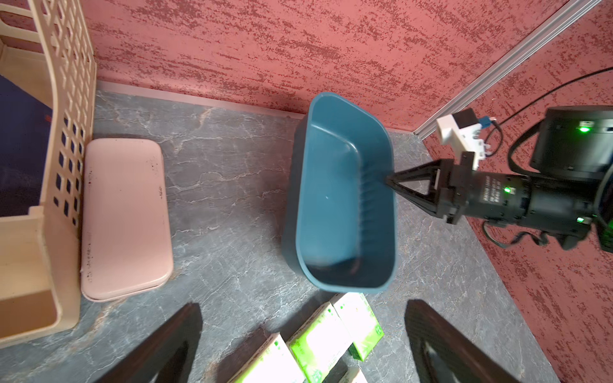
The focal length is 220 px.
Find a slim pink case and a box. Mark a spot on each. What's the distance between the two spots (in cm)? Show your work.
Slim pink case: at (126, 248), depth ≈ 20.9 cm
Box: at (271, 364), depth ≈ 22.4 cm
Difference across the image ≈ 18.2 cm
Depth difference = 22.4 - 20.9 = 1.5 cm
Distance = √(difference across the image² + depth difference²) = √(18.2² + 1.5²) = 18.3 cm
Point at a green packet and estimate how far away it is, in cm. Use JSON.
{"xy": [350, 304], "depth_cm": 29.9}
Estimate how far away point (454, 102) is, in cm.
68.2
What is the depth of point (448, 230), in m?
0.56
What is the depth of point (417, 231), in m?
0.50
